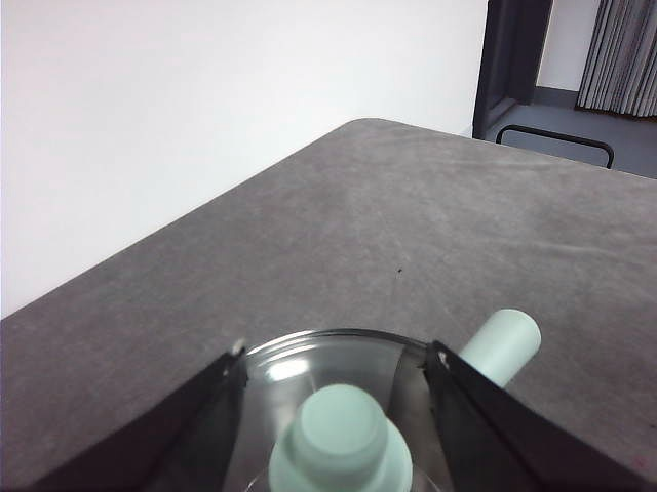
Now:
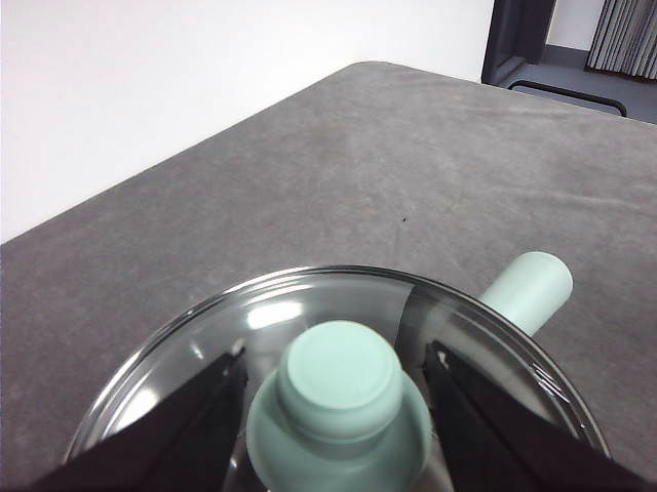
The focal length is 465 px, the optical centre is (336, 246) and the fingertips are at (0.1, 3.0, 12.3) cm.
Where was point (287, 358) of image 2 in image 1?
[300, 417]
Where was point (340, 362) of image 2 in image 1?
[340, 419]
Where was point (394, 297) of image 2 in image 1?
[388, 356]
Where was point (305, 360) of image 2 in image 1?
[314, 419]
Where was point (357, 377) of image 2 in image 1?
[353, 431]
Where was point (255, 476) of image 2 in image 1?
out of view
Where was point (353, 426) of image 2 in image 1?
[350, 468]
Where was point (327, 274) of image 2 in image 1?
[330, 336]
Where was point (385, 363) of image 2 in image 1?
[374, 419]
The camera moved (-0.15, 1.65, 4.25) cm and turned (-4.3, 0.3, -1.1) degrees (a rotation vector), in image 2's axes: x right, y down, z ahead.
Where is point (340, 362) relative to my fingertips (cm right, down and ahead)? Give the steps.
Same point in image 1: (340, 419)
Lens distortion: small
With the camera's turn undone = (340, 419) rotated by (4.3, -0.3, 1.1) degrees = (335, 380)
Parallax in y = 380 - 362 = 18 px
Pixels from centre = 380 - 246 = 134 px
Depth = (focal length × move down - pixels from centre × move ahead) / parallax = (465 × 1.65 - 134 × 4.25) / 18 = (767.25 - 569.5) / 18 = 197.75 / 18 = 11.0 cm
Right of the camera = (x - centre x) × depth / focal length = (340 - 336) × 11.0 / 465 = 0.1 cm
Down from the camera = (y - centre y) × depth / focal length = (362 - 246) × 11.0 / 465 = 2.7 cm
Offset = (right, down, depth) - fingertips = (0.1, 2.7, 11.0) - (0.1, 3.0, 12.3) = (0.0, -0.3, -1.3) cm
Between the fingers? yes
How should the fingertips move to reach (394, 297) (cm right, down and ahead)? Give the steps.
Same point in image 1: (388, 356)
Lens distortion: small
With the camera's turn undone = (388, 356) rotated by (4.3, -0.3, 1.1) degrees = (383, 321)
Parallax in y = 321 - 297 = 24 px
Pixels from centre = 321 - 246 = 75 px
Depth = (focal length × move down - pixels from centre × move ahead) / parallax = (465 × 1.65 - 75 × 4.25) / 24 = (767.25 - 318.75) / 24 = 448.5 / 24 = 18.7 cm
Right of the camera = (x - centre x) × depth / focal length = (394 - 336) × 18.7 / 465 = 2.3 cm
Down from the camera = (y - centre y) × depth / focal length = (297 - 246) × 18.7 / 465 = 2.1 cm
Offset = (right, down, depth) - fingertips = (2.3, 2.1, 18.7) - (0.1, 3.0, 12.3) = (2.2, -0.9, 6.4) cm
Between the fingers? no
